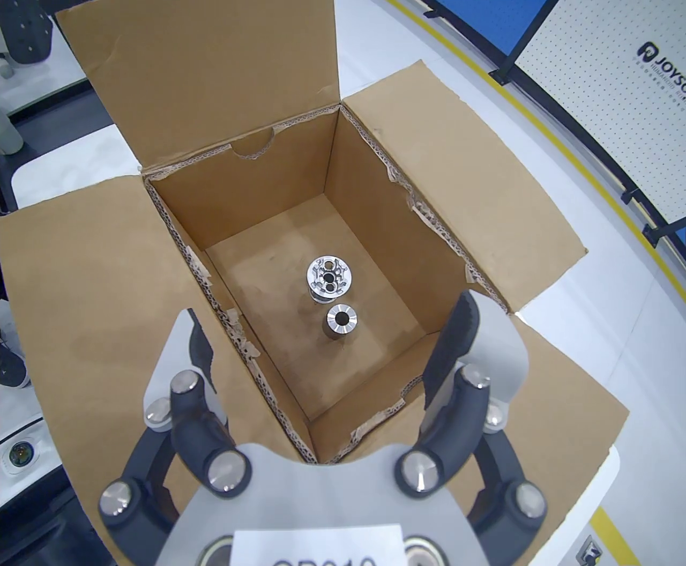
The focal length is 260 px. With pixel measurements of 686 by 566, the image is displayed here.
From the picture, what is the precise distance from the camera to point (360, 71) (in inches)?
58.98

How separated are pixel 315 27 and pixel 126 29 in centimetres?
15.5

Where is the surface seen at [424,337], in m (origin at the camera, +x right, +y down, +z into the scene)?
(0.126, 0.079, 0.373)

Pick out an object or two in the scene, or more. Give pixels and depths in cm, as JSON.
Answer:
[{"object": "short metal cylinder", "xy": [344, 320], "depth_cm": 33.0}, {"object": "flanged metal disc", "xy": [327, 275], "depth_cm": 33.4}]

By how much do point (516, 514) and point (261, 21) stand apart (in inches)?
12.72

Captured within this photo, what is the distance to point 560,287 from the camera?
122.6 cm

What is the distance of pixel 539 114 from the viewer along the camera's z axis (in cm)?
167.9

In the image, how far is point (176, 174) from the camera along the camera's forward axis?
251 millimetres

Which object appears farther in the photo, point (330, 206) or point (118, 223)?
point (330, 206)

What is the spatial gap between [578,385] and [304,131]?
0.367 meters

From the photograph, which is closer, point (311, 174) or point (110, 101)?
point (110, 101)

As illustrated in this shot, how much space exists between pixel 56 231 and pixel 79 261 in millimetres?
34

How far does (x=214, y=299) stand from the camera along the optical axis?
0.217 m

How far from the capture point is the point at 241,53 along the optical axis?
0.676 feet

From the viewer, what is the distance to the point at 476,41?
1.761 meters

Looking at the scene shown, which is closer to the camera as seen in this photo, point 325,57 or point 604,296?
point 325,57

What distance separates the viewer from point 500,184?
0.276 metres

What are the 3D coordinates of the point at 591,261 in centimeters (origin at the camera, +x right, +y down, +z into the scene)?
(137.5, -12.5, 131.3)
